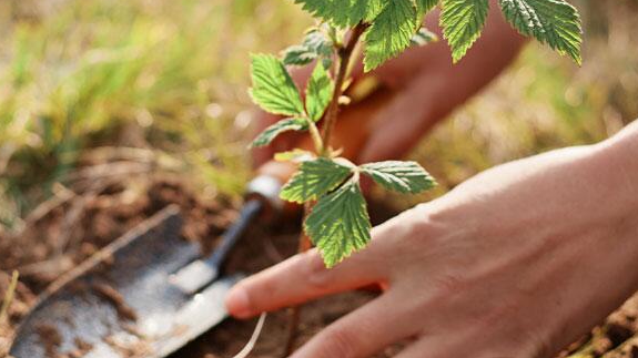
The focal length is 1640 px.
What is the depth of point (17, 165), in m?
0.924
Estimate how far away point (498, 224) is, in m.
0.721
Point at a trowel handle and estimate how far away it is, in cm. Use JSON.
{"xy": [284, 170], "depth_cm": 84.6}
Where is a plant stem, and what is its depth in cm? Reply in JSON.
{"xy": [333, 114], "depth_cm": 71.5}
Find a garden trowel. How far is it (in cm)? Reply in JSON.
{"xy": [148, 287], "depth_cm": 83.7}
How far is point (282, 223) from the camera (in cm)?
87.5
